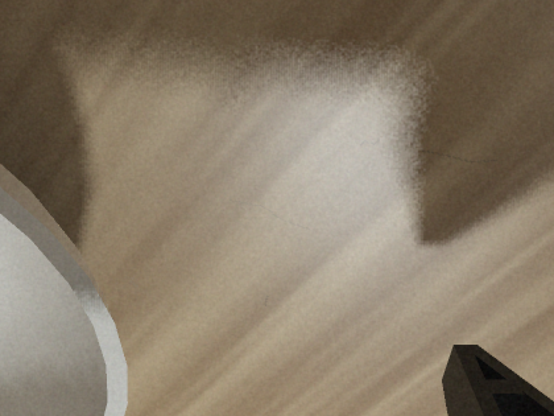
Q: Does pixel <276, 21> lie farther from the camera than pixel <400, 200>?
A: Nope.
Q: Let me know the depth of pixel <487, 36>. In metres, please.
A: About 0.114 metres.
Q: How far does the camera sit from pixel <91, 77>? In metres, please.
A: About 0.115 metres.
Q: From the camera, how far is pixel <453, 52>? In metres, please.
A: About 0.115 metres.
